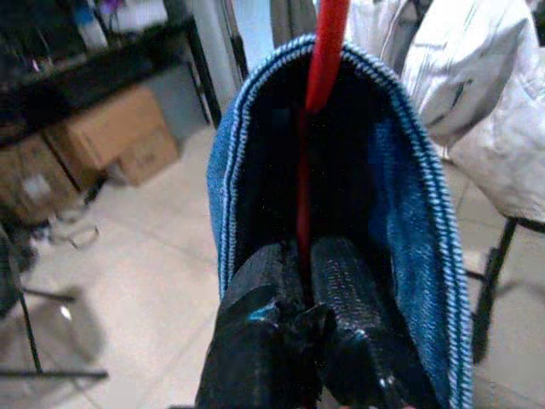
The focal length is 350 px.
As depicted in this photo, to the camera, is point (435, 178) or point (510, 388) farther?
point (510, 388)

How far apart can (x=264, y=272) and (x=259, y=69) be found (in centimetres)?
4.3

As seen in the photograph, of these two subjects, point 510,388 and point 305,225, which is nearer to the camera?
point 305,225

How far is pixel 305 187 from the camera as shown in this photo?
92 mm

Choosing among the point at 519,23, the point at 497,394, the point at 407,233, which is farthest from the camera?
the point at 497,394

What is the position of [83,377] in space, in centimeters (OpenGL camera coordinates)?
(-51.3, -47.5, -91.9)

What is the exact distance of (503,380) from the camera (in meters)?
0.790

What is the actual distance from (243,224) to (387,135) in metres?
0.041

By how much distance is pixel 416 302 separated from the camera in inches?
3.14

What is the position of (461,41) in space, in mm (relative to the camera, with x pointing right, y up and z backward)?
(287, 242, -517)

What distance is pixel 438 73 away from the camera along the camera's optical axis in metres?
0.552

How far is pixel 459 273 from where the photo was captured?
0.236ft

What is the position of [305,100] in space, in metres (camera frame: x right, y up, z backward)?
(0.008, 0.024, -0.081)

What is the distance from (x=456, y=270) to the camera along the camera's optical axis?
0.072m

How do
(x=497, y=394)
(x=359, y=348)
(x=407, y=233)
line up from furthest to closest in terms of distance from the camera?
(x=497, y=394)
(x=407, y=233)
(x=359, y=348)

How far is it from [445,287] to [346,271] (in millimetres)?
22

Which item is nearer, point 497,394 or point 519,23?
point 519,23

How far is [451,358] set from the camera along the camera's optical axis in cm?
7.1

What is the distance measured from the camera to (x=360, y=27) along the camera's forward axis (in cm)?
60.9

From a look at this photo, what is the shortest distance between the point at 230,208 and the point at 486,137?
650mm

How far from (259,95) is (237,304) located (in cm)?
4.4

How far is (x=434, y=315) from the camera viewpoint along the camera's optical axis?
7.5 cm

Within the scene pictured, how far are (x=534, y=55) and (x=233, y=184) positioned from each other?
591 millimetres
